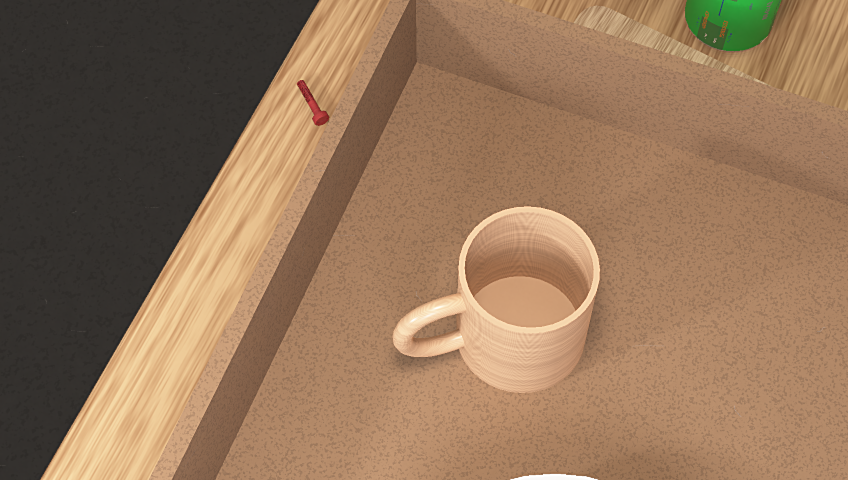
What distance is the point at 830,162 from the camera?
0.812m

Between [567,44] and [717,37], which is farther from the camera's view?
[717,37]

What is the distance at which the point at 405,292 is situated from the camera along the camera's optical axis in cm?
81.6

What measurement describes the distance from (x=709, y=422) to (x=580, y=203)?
0.144 m

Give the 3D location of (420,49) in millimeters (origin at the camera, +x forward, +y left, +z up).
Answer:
(872, 2, 111)

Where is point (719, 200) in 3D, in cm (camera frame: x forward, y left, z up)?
(84.2, -16.6, 2.2)

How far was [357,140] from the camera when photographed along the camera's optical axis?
2.666 feet

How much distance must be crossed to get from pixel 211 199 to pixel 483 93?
170 mm

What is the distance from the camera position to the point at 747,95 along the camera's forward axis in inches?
31.06

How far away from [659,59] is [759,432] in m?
0.203

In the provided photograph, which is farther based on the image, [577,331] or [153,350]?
[153,350]

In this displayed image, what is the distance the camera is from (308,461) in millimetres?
772

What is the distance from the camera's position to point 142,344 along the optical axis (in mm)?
807

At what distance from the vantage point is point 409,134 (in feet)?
2.830

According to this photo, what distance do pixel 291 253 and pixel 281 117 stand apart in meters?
0.137

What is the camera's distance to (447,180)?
2.784 feet
